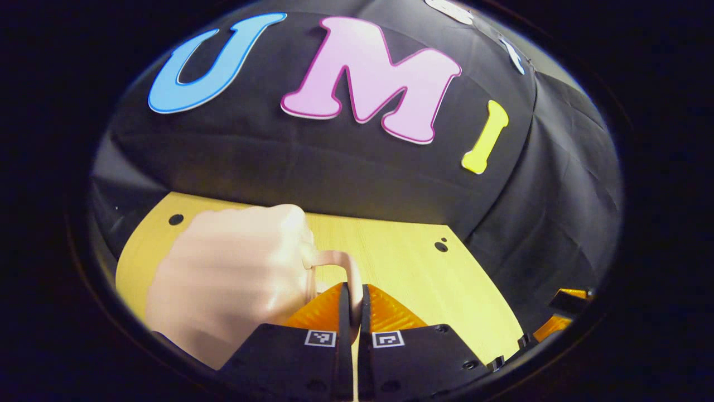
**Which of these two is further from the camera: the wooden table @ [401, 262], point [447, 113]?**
It would be the wooden table @ [401, 262].

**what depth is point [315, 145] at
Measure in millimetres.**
That's 336 mm.

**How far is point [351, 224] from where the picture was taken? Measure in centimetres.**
About 50.1 cm.

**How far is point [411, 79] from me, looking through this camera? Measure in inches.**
It's roughly 9.9 in from the lens.

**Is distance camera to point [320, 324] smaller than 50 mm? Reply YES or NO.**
NO.

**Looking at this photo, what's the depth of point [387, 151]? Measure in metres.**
About 0.371 m.

